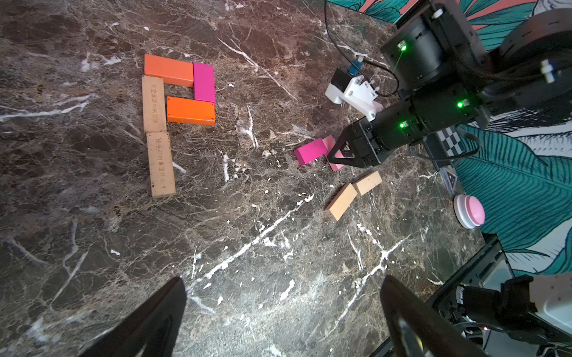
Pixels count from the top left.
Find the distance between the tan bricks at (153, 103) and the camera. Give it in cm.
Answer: Approx. 25.7 centimetres.
